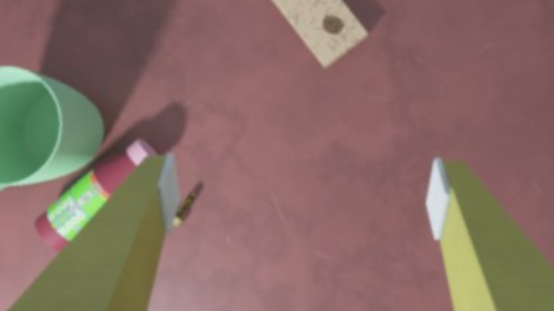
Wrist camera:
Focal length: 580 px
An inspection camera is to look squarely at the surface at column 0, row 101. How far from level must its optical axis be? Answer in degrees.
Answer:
~5 deg.
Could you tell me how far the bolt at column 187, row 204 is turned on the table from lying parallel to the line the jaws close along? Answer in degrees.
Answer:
~57 deg.
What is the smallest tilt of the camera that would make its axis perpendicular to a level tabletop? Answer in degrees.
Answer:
~6 deg.
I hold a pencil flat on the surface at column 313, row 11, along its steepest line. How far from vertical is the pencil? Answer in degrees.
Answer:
~90 deg.
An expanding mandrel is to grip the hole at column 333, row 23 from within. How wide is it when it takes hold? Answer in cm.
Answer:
~2 cm.
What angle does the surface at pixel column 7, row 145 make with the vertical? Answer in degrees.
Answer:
~7 deg.
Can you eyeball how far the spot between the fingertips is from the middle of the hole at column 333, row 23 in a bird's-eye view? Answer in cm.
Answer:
~13 cm.
